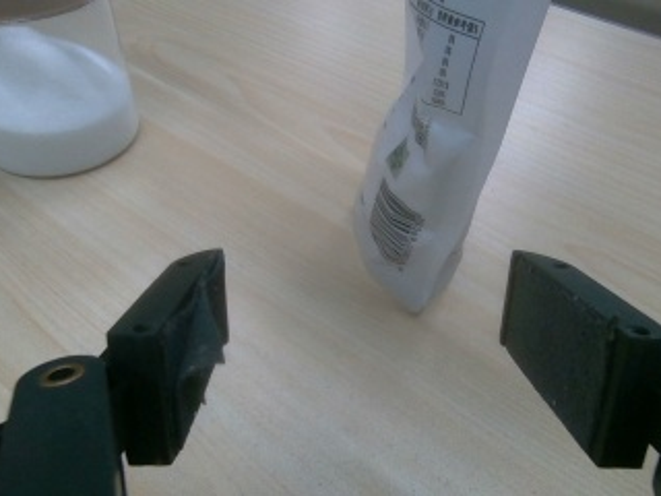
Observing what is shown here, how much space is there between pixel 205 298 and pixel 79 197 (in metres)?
0.164

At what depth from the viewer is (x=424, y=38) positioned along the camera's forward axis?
0.418ft

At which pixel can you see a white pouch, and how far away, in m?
(441, 145), 0.140 m

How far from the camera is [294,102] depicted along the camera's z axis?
11.09 inches

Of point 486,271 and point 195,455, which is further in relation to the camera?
point 486,271

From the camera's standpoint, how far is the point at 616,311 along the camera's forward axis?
74 millimetres

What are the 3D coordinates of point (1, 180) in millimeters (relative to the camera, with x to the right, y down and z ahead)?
(-161, -33, 214)

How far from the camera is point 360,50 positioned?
0.334 meters

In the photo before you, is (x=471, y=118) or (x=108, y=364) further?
(x=471, y=118)

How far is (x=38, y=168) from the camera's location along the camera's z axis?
0.211 metres

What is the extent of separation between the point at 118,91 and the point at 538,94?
0.269m

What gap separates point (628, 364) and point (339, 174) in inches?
7.30

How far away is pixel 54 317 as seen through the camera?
0.169m

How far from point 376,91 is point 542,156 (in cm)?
11.1

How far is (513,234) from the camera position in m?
0.224

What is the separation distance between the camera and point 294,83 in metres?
0.296

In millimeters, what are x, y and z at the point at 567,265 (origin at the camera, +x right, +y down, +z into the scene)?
(48, 4, 91)
